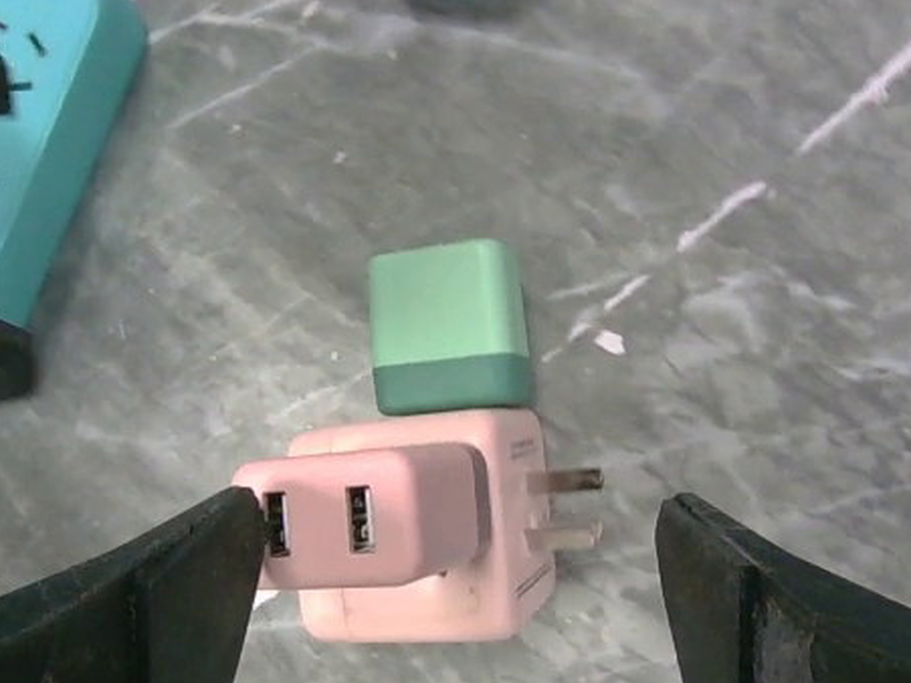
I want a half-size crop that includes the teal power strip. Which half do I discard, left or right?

right

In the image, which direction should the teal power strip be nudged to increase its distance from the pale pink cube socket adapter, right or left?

left

